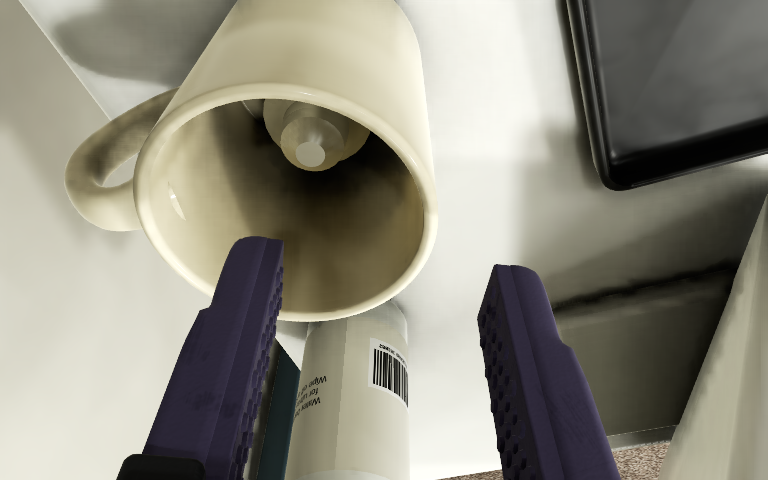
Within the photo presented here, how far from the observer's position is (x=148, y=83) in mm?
235

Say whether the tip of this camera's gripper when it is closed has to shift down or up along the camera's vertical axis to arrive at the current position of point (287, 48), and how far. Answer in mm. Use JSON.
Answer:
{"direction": "up", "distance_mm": 56}

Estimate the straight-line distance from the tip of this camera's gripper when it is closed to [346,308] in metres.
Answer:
0.052

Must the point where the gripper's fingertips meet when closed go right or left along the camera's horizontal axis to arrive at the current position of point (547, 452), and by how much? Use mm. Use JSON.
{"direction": "right", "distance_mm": 25}

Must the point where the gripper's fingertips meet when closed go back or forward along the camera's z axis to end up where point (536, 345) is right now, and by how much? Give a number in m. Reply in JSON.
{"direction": "back", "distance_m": 0.023}

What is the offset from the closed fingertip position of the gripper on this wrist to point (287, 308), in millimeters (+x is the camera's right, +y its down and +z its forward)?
(-30, 12, 52)

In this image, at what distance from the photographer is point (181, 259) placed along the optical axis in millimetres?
169

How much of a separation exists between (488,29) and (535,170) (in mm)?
68

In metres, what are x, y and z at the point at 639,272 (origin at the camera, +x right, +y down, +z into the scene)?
(0.129, 0.016, 0.298)

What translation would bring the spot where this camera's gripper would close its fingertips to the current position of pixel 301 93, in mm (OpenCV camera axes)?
(-19, -41, 2)

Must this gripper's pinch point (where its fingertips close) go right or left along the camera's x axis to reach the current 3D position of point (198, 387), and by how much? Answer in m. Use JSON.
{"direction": "left", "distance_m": 0.028}

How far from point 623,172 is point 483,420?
208mm

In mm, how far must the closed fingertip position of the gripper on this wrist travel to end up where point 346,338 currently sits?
160

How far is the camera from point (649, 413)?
35.6cm

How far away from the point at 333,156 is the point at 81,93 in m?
0.562

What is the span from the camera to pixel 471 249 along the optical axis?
290 millimetres

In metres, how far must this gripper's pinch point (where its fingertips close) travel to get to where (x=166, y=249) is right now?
0.070

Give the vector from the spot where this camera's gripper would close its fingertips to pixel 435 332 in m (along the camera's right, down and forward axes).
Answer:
(0.029, 0.043, 0.202)

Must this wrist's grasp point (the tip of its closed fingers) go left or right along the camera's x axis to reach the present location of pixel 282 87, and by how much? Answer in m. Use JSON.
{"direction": "left", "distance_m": 0.023}

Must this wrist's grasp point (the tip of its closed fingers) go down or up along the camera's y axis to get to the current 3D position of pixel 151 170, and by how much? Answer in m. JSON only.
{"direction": "up", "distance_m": 0.026}
